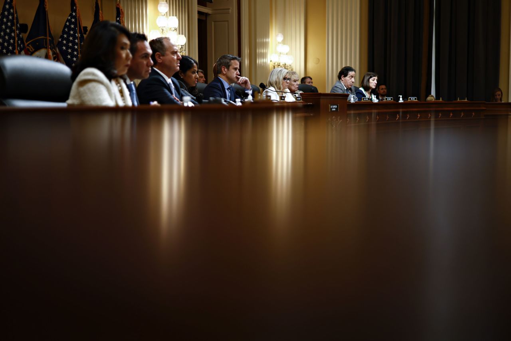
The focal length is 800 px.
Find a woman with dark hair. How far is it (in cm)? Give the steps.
Location: (102, 67)
Edges: (93, 104), (113, 22)
Span in pixels = √((113 − 93)² + (104 − 22)²) = 84 px
Actual span ≈ 47.2 cm
Depth = focal length × actual span ÷ span in pixels = 800 × 47.2 ÷ 84 = 449.5 cm
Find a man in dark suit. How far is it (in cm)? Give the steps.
Location: (138, 63)
Edges: (133, 105), (142, 33)
Span in pixels = √((142 − 133)² + (105 − 33)²) = 73 px
Actual span ≈ 44.6 cm
Depth = focal length × actual span ÷ span in pixels = 800 × 44.6 ÷ 73 = 488.8 cm
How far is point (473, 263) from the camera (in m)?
3.166
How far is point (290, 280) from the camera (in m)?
3.060
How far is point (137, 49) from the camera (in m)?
4.903
